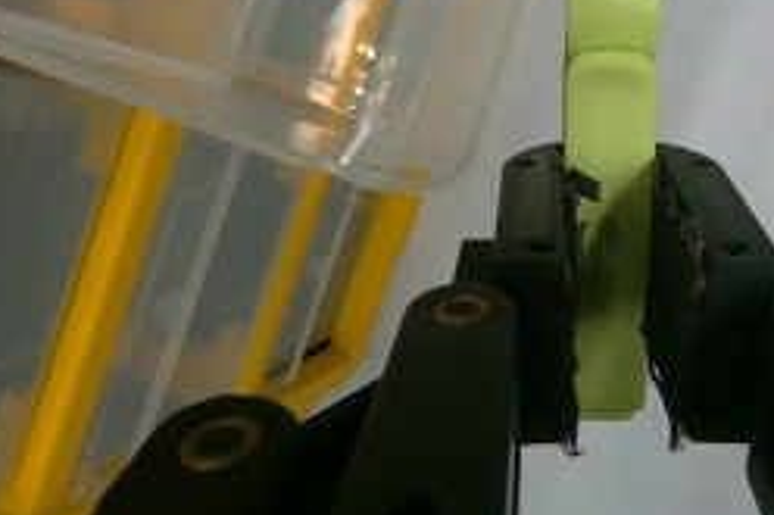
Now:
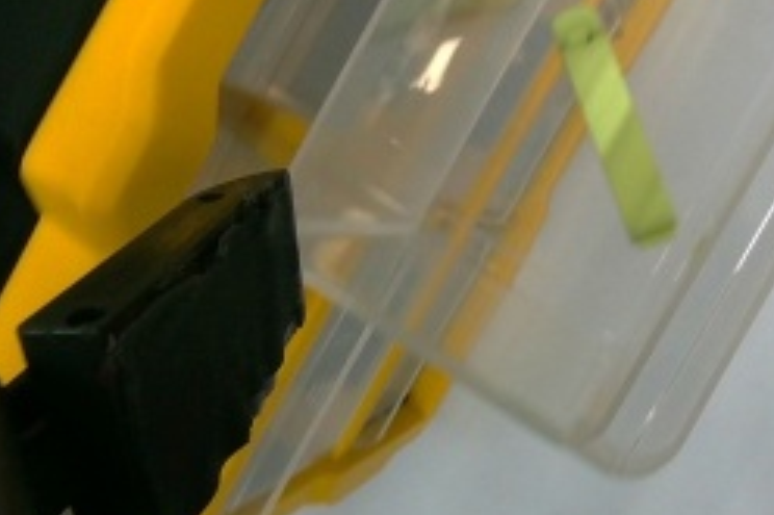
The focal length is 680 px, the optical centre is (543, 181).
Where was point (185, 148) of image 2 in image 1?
moved
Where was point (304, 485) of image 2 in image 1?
hidden
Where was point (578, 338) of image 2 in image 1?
hidden
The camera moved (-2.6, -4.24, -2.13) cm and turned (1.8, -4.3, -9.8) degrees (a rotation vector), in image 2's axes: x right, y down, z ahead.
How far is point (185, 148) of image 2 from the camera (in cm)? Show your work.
Same point in image 1: it moved, so can't triangulate
Estimated depth ≈ 10.9 cm
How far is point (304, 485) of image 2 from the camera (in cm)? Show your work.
Same point in image 1: hidden, so can't triangulate
Estimated depth ≈ 26.8 cm
